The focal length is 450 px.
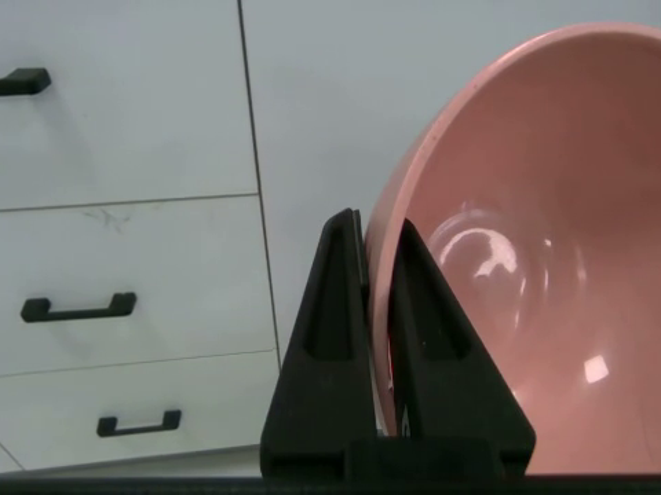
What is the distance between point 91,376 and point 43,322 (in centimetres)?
9.6

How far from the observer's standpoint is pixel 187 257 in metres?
0.426

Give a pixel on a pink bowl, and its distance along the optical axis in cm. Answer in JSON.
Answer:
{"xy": [587, 275], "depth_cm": 18.1}

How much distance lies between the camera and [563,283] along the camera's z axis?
0.183 m

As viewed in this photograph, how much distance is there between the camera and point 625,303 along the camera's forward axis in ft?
0.579

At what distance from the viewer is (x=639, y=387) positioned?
168 mm

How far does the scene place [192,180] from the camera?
378 mm

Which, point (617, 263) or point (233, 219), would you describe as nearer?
point (617, 263)

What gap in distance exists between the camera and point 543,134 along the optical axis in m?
0.154

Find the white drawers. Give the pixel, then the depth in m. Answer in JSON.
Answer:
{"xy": [79, 179], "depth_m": 0.366}

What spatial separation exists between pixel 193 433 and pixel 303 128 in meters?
0.461

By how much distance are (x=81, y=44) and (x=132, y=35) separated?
0.114ft

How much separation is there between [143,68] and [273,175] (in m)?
0.123

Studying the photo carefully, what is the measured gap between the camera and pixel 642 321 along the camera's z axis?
17.3 centimetres

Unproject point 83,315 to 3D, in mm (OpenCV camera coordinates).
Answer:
(-233, 65, 428)

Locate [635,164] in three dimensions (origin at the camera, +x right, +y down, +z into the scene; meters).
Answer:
(0.108, -0.029, 0.158)

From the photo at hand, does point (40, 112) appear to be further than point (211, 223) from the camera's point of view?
No

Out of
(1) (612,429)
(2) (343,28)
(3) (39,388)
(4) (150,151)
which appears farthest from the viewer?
(3) (39,388)

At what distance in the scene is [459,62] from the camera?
0.342 metres
